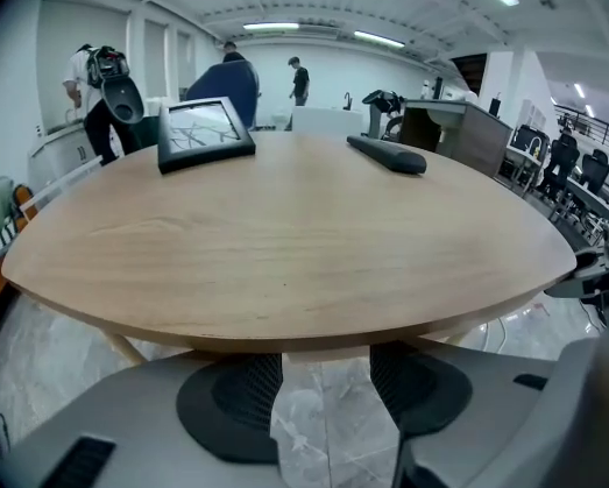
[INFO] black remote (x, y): <386, 156>
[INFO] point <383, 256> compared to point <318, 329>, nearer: Point <318, 329>.
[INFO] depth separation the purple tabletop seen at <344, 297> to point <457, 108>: Purple tabletop not found.
